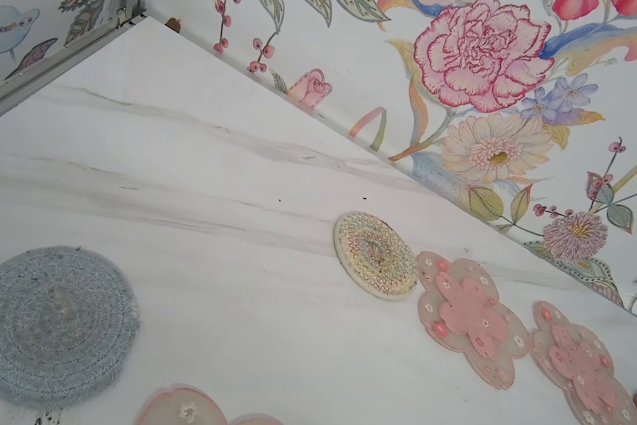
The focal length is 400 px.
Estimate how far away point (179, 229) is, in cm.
36.3
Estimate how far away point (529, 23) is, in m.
0.472
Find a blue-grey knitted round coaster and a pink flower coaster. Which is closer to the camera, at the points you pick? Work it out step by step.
Blue-grey knitted round coaster: pixel (50, 321), depth ≈ 27.4 cm
Pink flower coaster: pixel (464, 316), depth ≈ 45.0 cm
Compare the depths: 27.4 < 45.0
Closer to the camera: blue-grey knitted round coaster
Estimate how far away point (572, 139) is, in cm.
53.6
